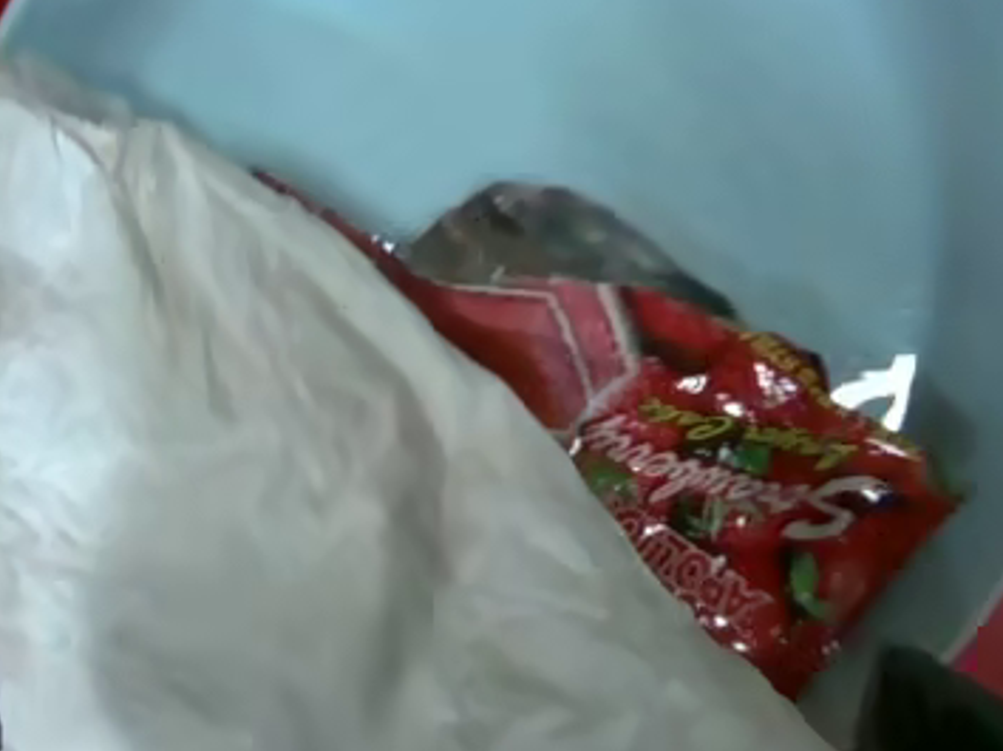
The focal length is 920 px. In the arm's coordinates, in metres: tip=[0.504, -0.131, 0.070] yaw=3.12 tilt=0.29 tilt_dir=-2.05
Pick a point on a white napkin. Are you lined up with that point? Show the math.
White napkin: pixel (109, 423)
Spot straight below the gripper: (397, 561)
Offset right in the picture ~ -0.039 m
Offset up in the picture ~ 0.018 m
Picture right, in the arm's axes = (cos(yaw), sin(yaw)) = (cos(3.12), sin(3.12)) = (-1.000, 0.022)
Picture up, in the arm's axes = (-sin(yaw), cos(yaw)) = (-0.022, -1.000)
Move = offset right * picture right + offset up * picture up = -0.039 * (-1.000, 0.022) + 0.018 * (-0.022, -1.000) = (0.039, -0.019) m
Goal = tip + move = (0.504, -0.131) + (0.039, -0.019) = (0.543, -0.150) m
Distance to move = sqrt(0.039**2 + (-0.019)**2) = 0.043 m
Lined up (within 0.02 m)? 0.043 >= 0.02, so no
